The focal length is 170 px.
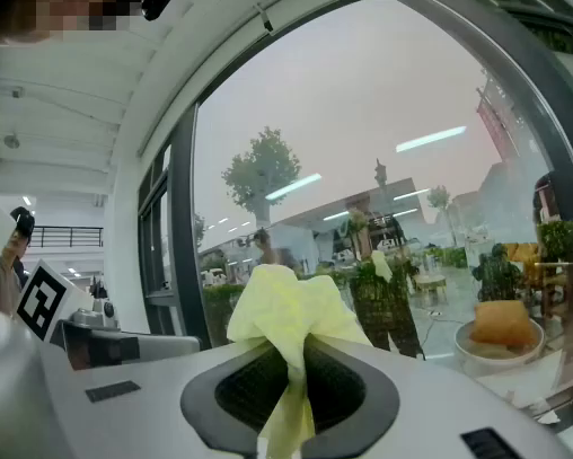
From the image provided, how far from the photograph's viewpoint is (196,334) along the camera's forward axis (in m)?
0.74

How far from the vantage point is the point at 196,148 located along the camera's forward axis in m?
1.10

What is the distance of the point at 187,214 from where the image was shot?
0.93 m

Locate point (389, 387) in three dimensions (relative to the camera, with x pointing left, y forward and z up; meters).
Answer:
(-0.048, 0.051, -0.074)

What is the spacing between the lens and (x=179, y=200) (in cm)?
91.3

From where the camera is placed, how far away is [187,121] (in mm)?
1062

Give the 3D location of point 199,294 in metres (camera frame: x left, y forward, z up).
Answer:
(0.480, 0.833, -0.344)

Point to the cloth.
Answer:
[287, 305]

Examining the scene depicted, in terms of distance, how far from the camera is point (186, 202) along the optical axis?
94.3cm

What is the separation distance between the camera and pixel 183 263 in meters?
0.83

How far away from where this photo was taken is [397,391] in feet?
0.16
